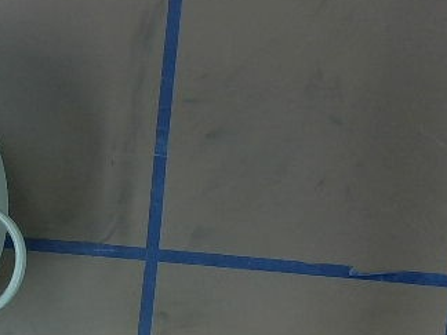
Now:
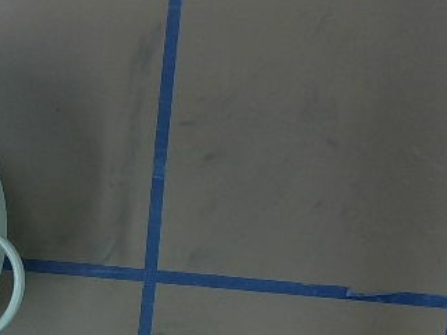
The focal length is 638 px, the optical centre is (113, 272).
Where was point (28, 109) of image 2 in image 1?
[29, 86]
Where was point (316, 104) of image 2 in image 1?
[320, 81]
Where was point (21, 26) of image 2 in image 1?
[22, 2]
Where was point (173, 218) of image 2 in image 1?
[175, 197]
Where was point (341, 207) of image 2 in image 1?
[344, 185]
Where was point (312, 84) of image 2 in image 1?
[316, 61]
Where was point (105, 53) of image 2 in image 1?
[107, 29]
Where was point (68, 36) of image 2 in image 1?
[69, 12]
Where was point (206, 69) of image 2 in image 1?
[209, 46]
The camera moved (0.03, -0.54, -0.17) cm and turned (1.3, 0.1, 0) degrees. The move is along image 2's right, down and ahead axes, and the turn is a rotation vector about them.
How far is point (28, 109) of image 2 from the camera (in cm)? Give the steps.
Same point in image 1: (29, 86)
Lens distortion: small
Without the rotation = (29, 86) rotated by (-1.3, -0.1, 0) degrees = (28, 102)
Disparity in y = 102 − 109 = -7 px, too small to triangulate
Depth ≈ 48.9 cm
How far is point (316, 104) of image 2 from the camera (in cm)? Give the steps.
Same point in image 1: (320, 81)
Lens distortion: small
Without the rotation = (320, 81) rotated by (-1.3, -0.1, 0) degrees = (317, 97)
Disparity in y = 97 − 104 = -7 px, too small to triangulate
Depth ≈ 48.4 cm
